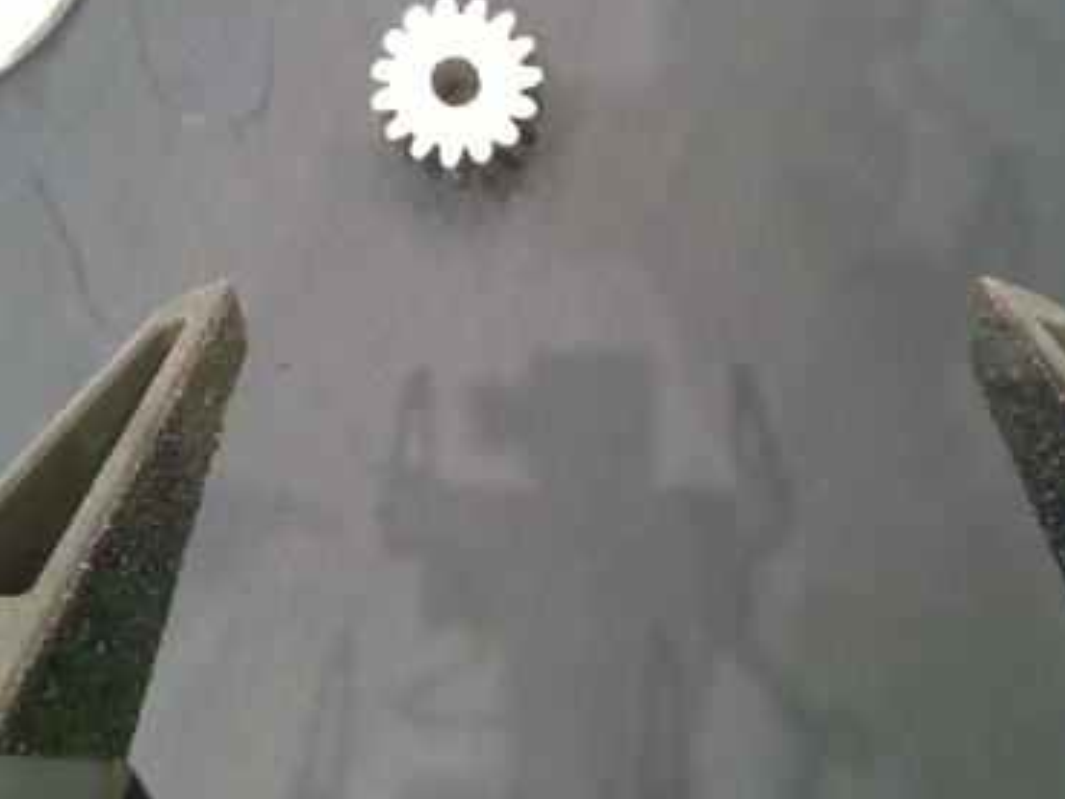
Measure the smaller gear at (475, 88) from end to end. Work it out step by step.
Physical size ≈ 4.8 cm
Endpoints: (387, 56), (538, 111)
Apparent size = sqrt((538 - 387)^2 + (111 - 56)^2) = 161 px
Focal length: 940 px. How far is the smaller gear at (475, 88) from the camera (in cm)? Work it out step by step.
Depth = focal length * physical size / apparent size = 940 * 4.8 / 161 = 28.0 cm
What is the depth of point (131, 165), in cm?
31.3
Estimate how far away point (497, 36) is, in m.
0.274
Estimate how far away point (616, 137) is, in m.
0.304
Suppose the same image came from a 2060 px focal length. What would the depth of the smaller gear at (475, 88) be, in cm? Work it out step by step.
Depth = focal length * physical size / apparent size = 2060 * 4.8 / 161 = 61.4 cm
